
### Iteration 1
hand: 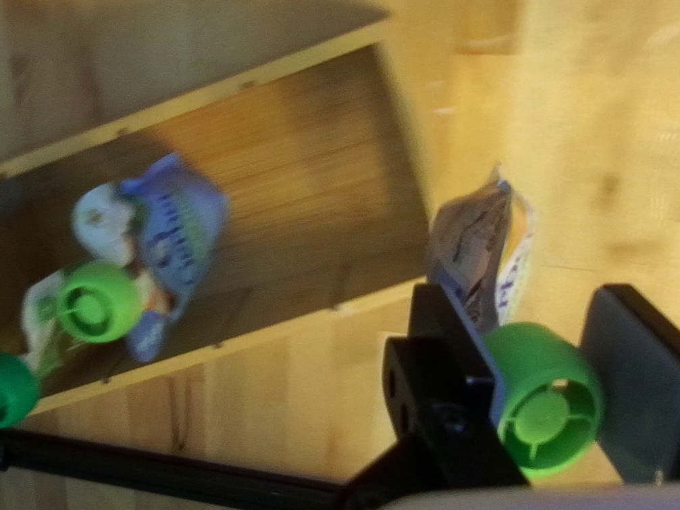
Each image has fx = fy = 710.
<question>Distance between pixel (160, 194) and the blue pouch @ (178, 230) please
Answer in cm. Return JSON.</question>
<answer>{"estimate_cm": 2.0}</answer>
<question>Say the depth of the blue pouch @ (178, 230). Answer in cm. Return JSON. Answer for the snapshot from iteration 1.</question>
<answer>{"estimate_cm": 35.1}</answer>
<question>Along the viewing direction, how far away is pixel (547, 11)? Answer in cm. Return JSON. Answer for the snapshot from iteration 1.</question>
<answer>{"estimate_cm": 36.7}</answer>

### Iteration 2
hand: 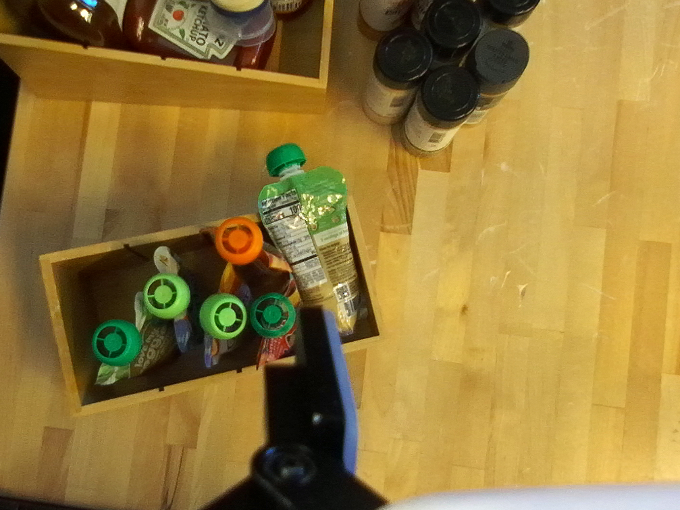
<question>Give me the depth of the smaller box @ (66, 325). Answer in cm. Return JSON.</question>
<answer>{"estimate_cm": 52.6}</answer>
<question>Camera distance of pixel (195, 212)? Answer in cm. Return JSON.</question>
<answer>{"estimate_cm": 65.1}</answer>
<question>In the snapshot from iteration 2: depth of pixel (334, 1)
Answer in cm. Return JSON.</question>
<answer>{"estimate_cm": 62.0}</answer>
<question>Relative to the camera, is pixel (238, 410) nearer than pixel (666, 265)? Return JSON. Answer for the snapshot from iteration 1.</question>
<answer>{"estimate": false}</answer>

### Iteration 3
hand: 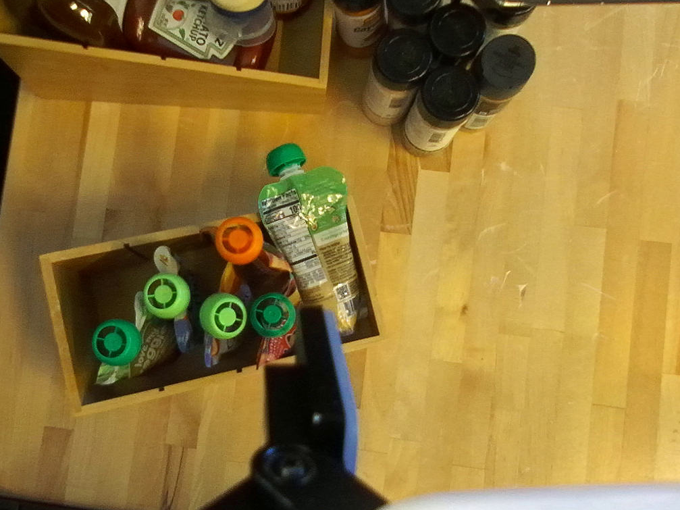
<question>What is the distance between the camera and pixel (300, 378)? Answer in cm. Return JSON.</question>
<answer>{"estimate_cm": 13.2}</answer>

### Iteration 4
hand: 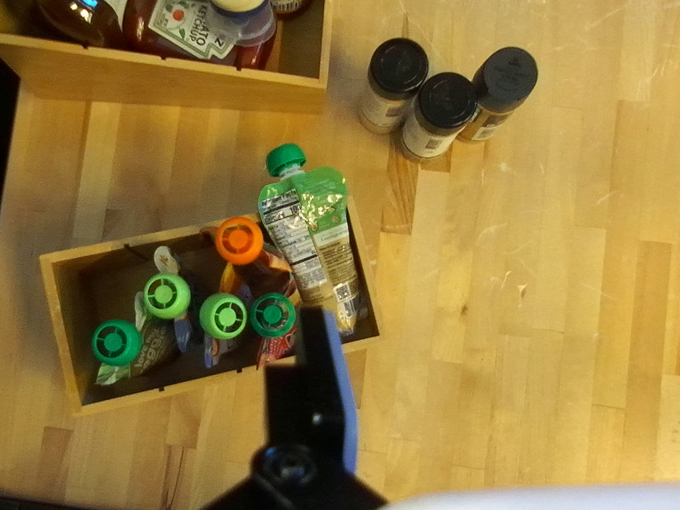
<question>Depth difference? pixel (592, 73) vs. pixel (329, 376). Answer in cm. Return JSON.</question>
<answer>{"estimate_cm": 57.2}</answer>
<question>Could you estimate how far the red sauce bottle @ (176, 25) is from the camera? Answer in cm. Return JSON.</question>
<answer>{"estimate_cm": 60.1}</answer>

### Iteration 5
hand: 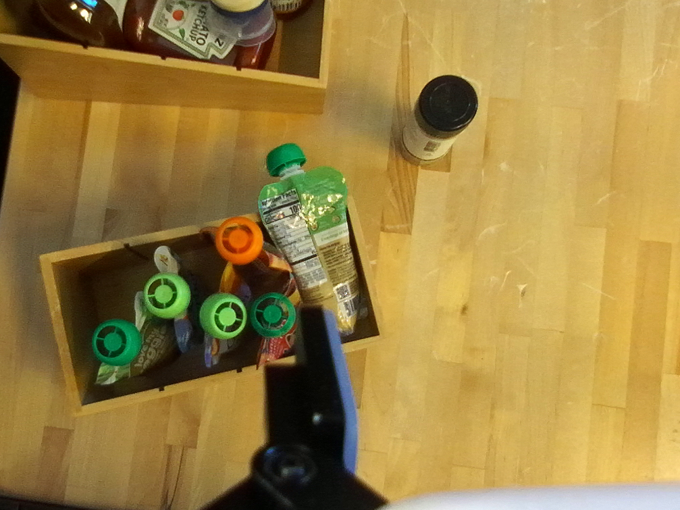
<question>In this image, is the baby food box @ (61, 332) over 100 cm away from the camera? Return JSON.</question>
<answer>{"estimate": false}</answer>
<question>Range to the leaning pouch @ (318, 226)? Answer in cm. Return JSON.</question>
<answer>{"estimate_cm": 58.5}</answer>
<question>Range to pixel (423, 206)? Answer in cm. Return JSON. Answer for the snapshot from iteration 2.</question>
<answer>{"estimate_cm": 66.6}</answer>
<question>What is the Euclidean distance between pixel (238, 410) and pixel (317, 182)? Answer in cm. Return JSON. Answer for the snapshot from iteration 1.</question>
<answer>{"estimate_cm": 17.0}</answer>
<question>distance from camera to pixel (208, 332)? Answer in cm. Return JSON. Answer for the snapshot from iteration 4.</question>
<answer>{"estimate_cm": 57.0}</answer>
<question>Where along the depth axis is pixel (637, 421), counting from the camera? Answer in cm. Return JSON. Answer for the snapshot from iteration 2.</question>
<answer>{"estimate_cm": 65.2}</answer>
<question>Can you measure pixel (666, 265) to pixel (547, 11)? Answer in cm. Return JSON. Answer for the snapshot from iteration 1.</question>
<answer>{"estimate_cm": 14.6}</answer>
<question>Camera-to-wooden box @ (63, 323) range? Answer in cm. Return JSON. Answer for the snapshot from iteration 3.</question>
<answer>{"estimate_cm": 54.7}</answer>
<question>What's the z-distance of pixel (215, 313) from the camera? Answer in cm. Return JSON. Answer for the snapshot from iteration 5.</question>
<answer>{"estimate_cm": 56.9}</answer>
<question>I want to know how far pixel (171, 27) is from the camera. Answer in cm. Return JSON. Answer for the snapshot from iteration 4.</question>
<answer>{"estimate_cm": 60.1}</answer>
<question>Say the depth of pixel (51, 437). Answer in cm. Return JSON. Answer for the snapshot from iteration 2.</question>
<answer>{"estimate_cm": 61.2}</answer>
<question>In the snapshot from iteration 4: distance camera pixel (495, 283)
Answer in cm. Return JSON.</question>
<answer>{"estimate_cm": 65.8}</answer>
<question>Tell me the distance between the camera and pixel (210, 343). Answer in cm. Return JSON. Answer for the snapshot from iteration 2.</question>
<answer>{"estimate_cm": 51.1}</answer>
